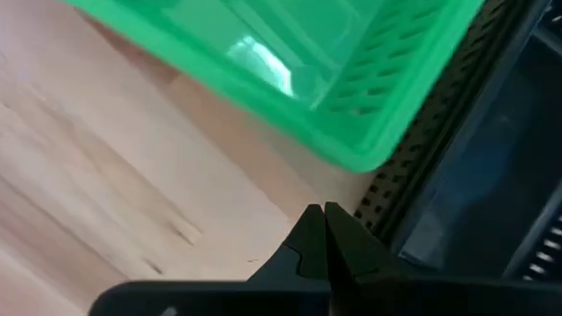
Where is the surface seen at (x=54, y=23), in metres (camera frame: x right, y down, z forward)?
(-0.125, -0.074, 0.175)

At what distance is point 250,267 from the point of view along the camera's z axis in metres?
0.201

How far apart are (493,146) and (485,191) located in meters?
0.031

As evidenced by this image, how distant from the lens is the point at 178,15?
179 mm

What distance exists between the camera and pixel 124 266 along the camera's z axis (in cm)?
19.3

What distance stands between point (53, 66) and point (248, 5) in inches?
4.53

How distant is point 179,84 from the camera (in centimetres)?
18.5

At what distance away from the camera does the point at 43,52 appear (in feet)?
0.578

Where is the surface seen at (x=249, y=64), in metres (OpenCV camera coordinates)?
(-0.019, -0.055, 0.186)

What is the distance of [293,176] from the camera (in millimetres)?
197

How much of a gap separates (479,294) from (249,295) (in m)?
0.026

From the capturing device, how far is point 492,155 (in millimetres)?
208

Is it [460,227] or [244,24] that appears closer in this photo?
[244,24]

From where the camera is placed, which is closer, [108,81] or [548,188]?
[108,81]

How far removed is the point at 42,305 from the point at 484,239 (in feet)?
0.960

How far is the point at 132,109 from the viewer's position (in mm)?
184

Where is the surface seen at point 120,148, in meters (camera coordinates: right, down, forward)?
(-0.094, -0.005, 0.186)

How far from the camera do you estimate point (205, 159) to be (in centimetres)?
19.1

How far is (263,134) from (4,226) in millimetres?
161

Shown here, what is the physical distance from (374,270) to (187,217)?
0.153 m
